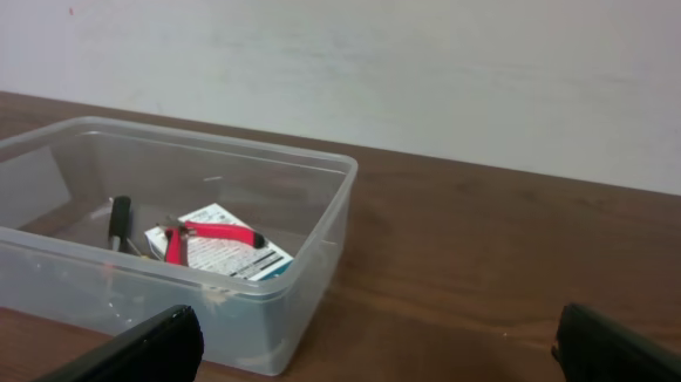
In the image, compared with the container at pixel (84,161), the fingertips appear lower.
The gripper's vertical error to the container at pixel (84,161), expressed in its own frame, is 6.1 centimeters down.
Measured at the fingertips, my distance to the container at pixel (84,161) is 43.9 centimeters.
